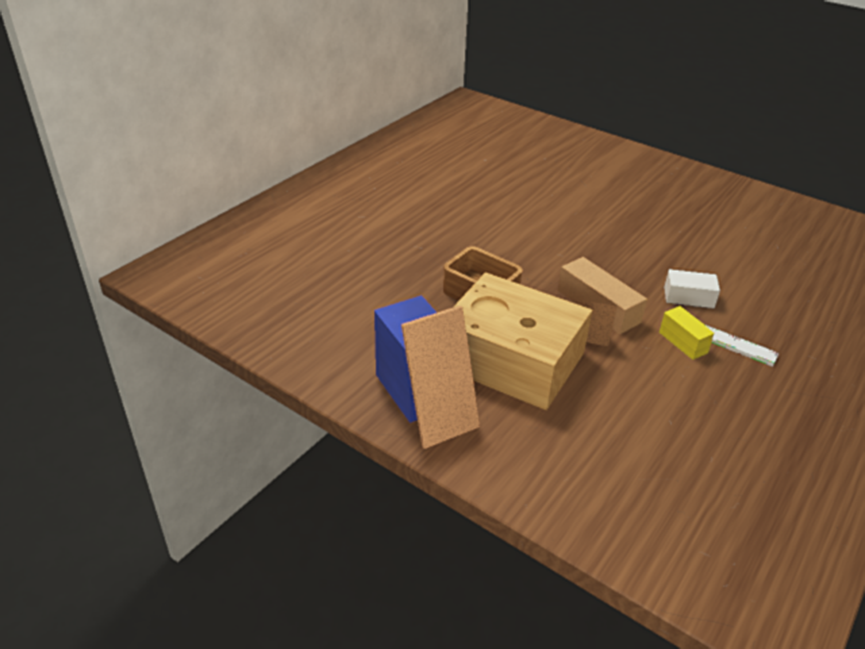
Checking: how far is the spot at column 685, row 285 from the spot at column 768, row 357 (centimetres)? approximately 14.8 cm
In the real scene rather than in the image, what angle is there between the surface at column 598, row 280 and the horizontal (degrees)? approximately 1 degree
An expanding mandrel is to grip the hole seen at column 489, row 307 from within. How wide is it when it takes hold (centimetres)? approximately 4.8 cm
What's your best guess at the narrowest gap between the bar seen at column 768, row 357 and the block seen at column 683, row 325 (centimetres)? approximately 1.0 cm
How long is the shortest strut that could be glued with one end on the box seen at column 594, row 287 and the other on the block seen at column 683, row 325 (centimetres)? approximately 2.8 cm
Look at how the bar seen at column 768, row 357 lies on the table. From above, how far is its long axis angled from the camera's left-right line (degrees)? approximately 34 degrees
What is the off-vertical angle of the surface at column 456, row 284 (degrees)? approximately 0 degrees
